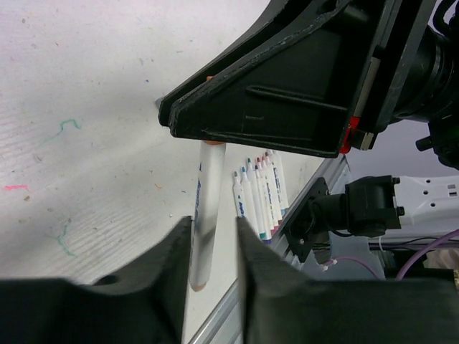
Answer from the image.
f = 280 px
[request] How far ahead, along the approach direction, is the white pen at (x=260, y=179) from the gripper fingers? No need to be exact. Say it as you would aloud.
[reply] Eighteen centimetres.
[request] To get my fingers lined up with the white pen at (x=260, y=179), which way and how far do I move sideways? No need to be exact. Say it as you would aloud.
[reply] Right: five centimetres.
